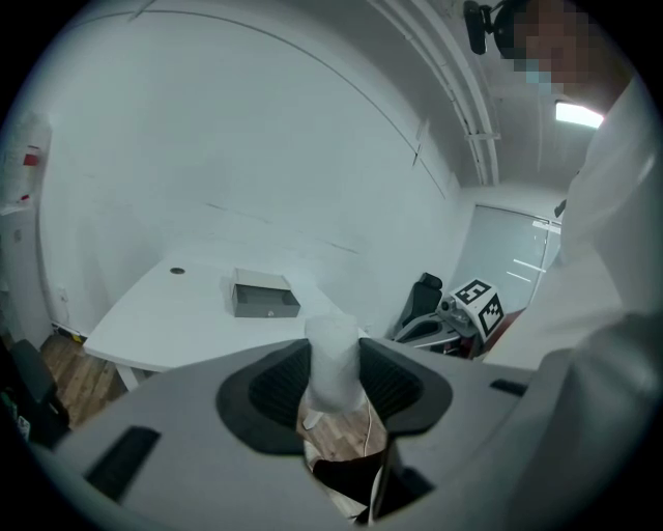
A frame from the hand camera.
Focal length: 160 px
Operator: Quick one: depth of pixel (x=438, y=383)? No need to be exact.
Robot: 4 cm
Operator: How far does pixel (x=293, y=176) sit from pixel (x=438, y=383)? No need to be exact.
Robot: 84 cm
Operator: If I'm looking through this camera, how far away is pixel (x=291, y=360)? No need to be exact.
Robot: 7 cm
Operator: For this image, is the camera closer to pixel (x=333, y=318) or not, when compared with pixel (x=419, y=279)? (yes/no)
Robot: yes
